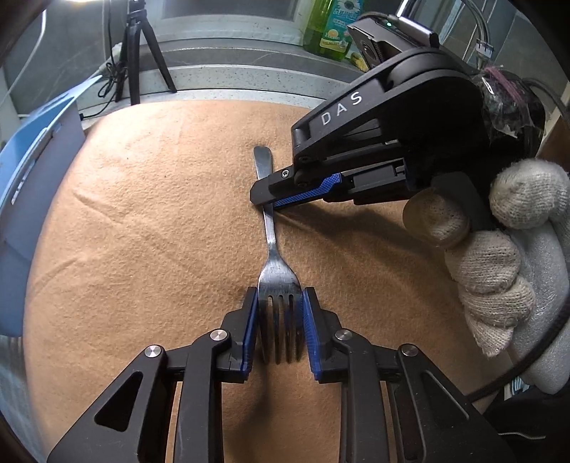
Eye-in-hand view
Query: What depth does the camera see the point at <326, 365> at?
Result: 6.7 cm.
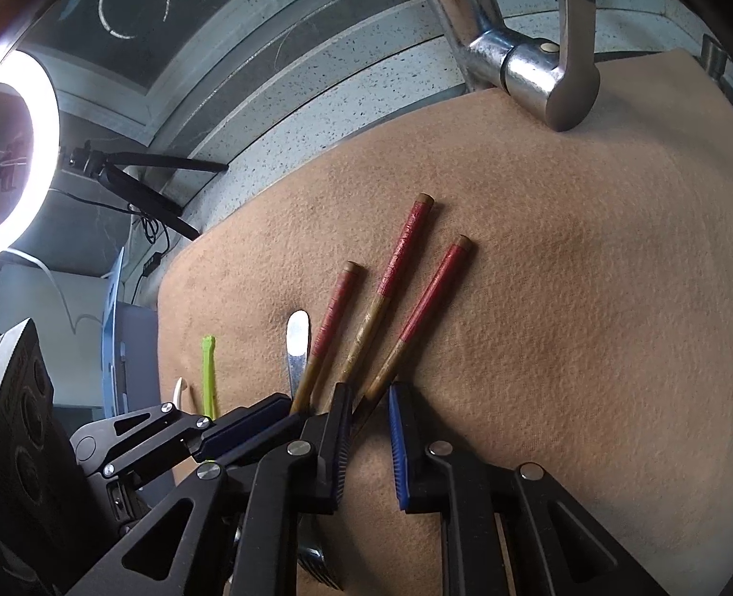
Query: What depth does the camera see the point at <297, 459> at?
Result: 7.1 cm.
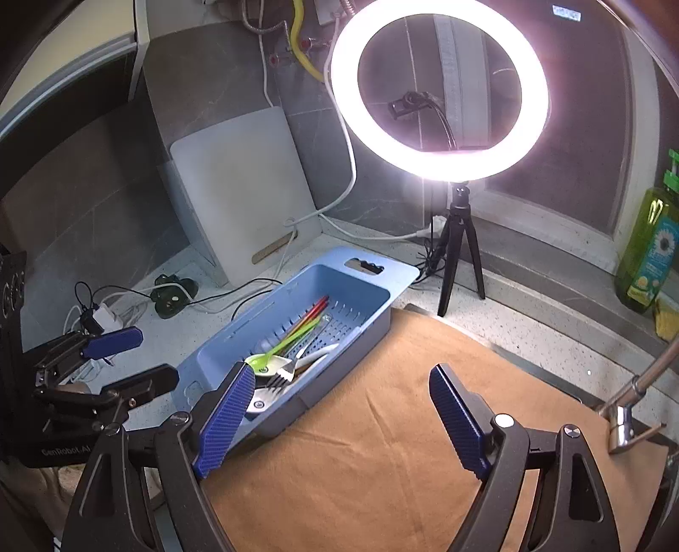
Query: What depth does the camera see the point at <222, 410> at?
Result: 8.1 cm.
